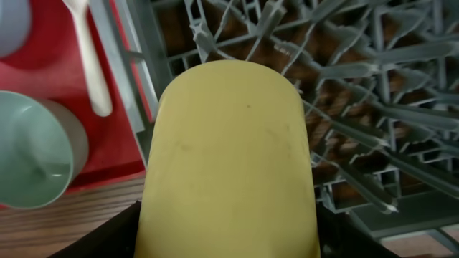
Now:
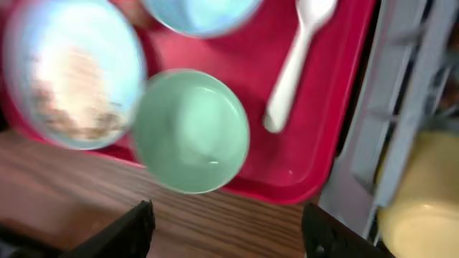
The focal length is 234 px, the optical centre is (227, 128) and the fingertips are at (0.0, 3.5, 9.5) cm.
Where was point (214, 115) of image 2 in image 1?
[49, 124]
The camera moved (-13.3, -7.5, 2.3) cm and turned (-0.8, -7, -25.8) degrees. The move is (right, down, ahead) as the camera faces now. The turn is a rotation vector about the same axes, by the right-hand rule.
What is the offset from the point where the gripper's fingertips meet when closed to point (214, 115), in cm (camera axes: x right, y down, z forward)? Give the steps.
Match in image 1: (49, 124)
Lens distortion: small
Without the rotation = (49, 124) rotated by (0.8, 7, 25.8) degrees = (107, 56)
Parallax in x = 107 - 214 = -107 px
Pixels from centre = 107 - 227 = -120 px
Depth = (focal length * move right - pixels from centre * move ahead) / parallax = (234 * (-13.3) - (-120) * 2.3) / (-107) = (-3112.2 - (-276)) / (-107) = -2836.2 / (-107) = 26.5 cm
Right of the camera = (x - centre x) * depth / focal length = (214 - 227) * 26.5 / 234 = -1.5 cm
Down from the camera = (y - centre y) * depth / focal length = (115 - 128) * 26.5 / 234 = -1.5 cm
Offset = (right, down, depth) - fingertips = (-1.5, -1.5, 26.5) - (0.0, 3.5, 9.5) = (-1.5, -5.0, 17.0) cm
If I closed now, would that point be between the fingertips? no
